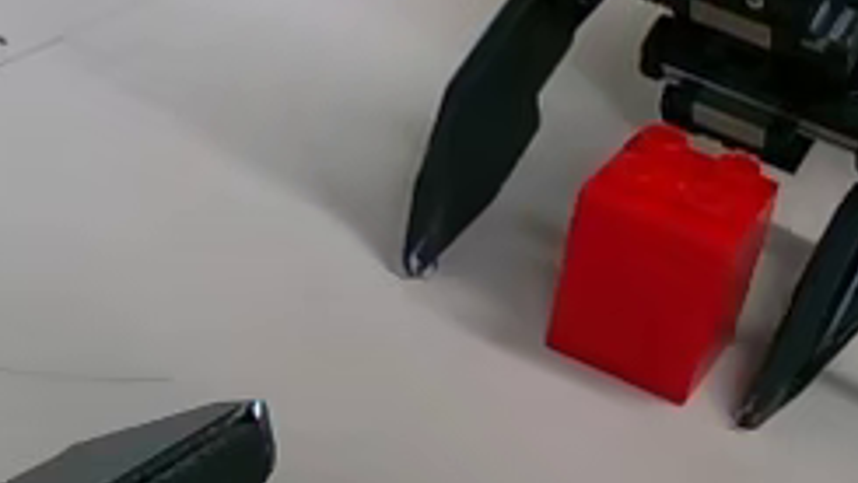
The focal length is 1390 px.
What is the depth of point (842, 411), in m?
0.28
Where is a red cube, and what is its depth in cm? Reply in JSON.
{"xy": [667, 232], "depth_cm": 25.3}
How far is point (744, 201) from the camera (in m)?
0.26
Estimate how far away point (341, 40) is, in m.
0.37
